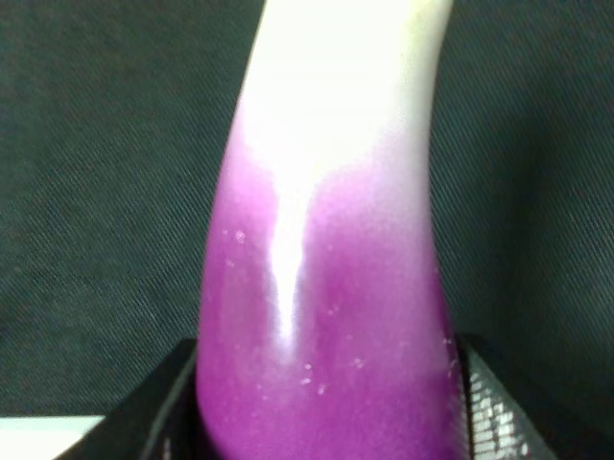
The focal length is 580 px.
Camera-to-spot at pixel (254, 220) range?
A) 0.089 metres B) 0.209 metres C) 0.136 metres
A
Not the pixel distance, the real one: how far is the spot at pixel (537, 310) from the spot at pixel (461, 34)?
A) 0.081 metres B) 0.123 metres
B
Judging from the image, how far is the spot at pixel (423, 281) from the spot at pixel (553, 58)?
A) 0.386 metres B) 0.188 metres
B
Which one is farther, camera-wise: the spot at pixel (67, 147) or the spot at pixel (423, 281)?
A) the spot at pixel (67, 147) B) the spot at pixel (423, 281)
A
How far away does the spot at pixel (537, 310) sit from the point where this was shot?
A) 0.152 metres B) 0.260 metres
B
